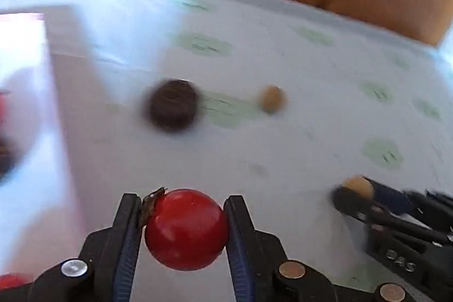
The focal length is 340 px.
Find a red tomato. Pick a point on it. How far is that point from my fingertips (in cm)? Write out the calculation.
Where the fingertips would meet: pixel (180, 202), depth ≈ 13.1 cm
Red tomato: pixel (184, 236), depth ≈ 10.0 cm
Forward = object depth - fingertip depth = 10.0 - 13.1 = -3.1 cm
Right of the fingertips ≈ 0.1 cm
Down from the fingertips ≈ 0.3 cm
Straight-line distance = √(forward² + right² + down²) = √((-3.1)² + 0.1² + 0.3²) = 3.1 cm
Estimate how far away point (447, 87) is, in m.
0.485
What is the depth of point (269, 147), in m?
0.270
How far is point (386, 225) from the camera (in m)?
0.181
